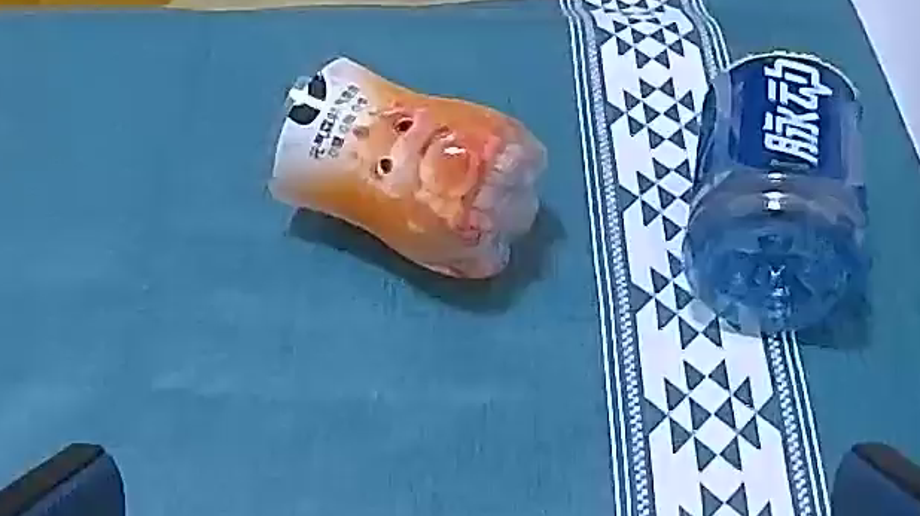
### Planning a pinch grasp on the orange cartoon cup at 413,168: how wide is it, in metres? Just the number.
0.05

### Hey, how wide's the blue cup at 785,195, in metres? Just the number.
0.06

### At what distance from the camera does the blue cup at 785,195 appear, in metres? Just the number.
0.35

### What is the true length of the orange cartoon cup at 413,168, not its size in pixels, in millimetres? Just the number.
95

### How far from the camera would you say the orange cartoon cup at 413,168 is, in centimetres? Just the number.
37

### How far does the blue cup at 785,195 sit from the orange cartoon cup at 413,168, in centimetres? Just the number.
12

